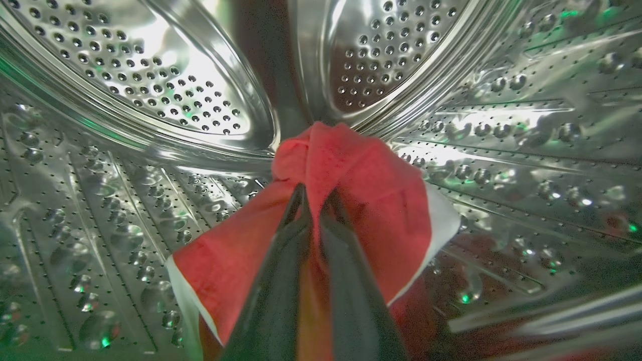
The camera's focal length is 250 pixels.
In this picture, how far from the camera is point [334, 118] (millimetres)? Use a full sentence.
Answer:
From the lens, point [334, 118] is about 329 mm away.
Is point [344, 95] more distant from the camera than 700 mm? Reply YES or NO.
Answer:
NO
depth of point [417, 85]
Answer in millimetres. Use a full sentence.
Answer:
From the lens, point [417, 85] is about 299 mm away.
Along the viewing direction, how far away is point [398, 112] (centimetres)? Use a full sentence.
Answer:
Point [398, 112] is at a depth of 31.5 cm.
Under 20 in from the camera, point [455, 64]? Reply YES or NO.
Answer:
YES
